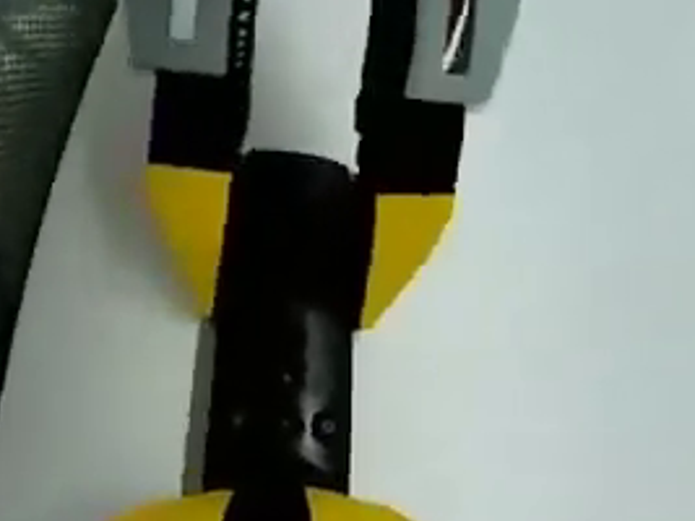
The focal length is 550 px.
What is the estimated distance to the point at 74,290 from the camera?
0.500 feet

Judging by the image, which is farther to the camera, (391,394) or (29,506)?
(391,394)

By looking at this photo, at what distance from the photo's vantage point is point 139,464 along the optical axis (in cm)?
13.6

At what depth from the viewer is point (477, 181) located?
0.208m

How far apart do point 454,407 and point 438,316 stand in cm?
3.0

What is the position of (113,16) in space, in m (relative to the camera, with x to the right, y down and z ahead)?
(-0.108, -0.115, 0.224)

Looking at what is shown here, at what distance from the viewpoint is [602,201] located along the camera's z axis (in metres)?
0.221

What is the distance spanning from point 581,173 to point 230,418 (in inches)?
6.96

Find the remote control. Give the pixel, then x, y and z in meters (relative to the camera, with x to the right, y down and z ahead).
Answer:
(282, 368), at (-0.018, 0.030, 0.151)

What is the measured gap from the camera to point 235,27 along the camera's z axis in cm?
12.4

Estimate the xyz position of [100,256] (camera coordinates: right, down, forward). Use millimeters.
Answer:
(-76, -1, 159)

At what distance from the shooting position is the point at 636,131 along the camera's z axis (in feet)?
0.823

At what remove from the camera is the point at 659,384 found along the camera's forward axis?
0.188m

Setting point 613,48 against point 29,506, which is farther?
point 613,48

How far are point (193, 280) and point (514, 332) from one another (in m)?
0.108

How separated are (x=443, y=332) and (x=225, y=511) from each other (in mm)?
99

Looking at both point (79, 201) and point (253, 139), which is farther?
point (253, 139)

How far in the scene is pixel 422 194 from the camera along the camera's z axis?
5.85 inches
